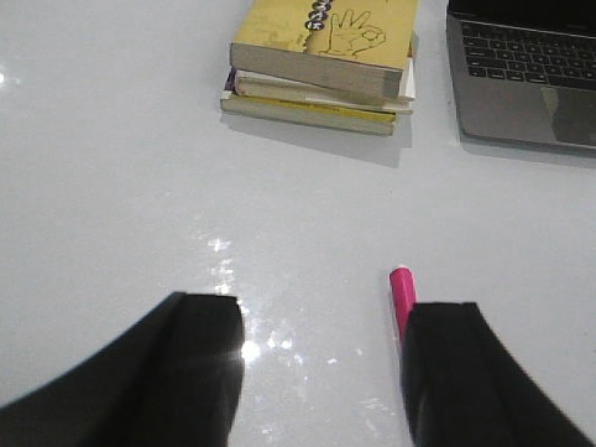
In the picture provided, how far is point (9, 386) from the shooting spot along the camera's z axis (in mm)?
359

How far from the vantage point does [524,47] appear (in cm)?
62.9

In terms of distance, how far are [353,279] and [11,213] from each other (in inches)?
9.59

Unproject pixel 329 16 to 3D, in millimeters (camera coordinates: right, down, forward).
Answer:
(28, -183, 530)

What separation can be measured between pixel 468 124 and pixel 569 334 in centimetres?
21.0

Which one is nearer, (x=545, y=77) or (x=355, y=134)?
(x=355, y=134)

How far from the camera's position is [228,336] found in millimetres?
105

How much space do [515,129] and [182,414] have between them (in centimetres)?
50.7

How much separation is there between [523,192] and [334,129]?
0.169 meters

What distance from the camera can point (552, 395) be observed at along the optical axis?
0.376 meters

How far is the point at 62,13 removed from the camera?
24.25 inches

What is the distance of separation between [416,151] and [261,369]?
0.243 m

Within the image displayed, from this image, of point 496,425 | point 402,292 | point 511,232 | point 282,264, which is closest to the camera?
point 496,425

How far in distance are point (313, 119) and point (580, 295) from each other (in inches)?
10.05

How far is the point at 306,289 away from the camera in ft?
1.364

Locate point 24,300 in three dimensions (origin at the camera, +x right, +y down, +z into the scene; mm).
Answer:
(-171, 48, 396)

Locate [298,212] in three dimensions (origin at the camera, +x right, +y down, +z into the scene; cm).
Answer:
(0.1, -0.9, 46.2)

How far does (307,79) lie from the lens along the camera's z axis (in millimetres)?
506

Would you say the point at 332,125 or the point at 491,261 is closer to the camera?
the point at 491,261

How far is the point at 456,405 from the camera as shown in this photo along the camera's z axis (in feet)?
0.280

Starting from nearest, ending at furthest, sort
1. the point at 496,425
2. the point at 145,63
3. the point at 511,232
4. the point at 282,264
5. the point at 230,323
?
the point at 496,425 < the point at 230,323 < the point at 282,264 < the point at 511,232 < the point at 145,63

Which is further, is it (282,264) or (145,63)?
(145,63)

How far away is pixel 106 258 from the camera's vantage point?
421 mm
